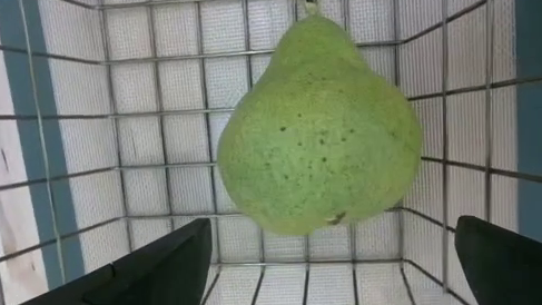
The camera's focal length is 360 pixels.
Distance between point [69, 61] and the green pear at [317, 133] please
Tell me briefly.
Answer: roughly 16.3 cm
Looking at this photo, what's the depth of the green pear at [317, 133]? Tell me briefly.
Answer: It's roughly 11.2 cm from the lens.
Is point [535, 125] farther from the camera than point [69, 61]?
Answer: no
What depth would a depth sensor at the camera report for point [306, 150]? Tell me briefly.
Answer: 11.3 cm, roughly.
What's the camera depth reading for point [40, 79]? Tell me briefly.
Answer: 21.2 cm or so.
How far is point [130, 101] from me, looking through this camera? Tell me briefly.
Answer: Somewhere near 20.5 cm.
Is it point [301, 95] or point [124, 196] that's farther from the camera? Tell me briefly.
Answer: Point [124, 196] is deeper.
